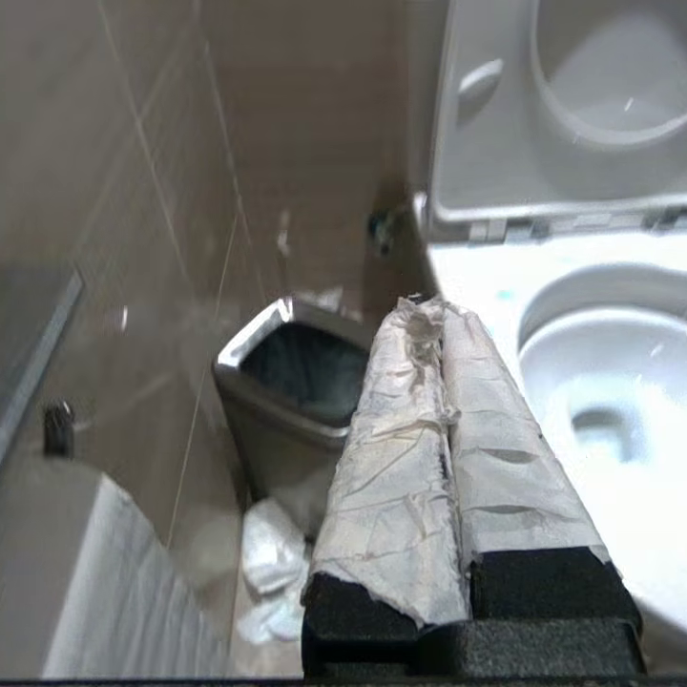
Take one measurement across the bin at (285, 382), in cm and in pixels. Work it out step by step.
Real size ≈ 30.0 cm
Edges: (252, 495), (309, 305)
Apparent size = √((309 − 252)² + (495 − 305)²) = 198 px
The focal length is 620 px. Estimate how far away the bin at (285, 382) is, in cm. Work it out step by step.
Depth = focal length × real size / apparent size = 620 × 30.0 / 198 = 93.9 cm
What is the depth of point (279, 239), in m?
1.154
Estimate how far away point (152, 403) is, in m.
0.610
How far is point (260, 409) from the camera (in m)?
0.743
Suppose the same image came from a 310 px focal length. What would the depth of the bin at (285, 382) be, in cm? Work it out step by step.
Depth = focal length × real size / apparent size = 310 × 30.0 / 198 = 47.0 cm
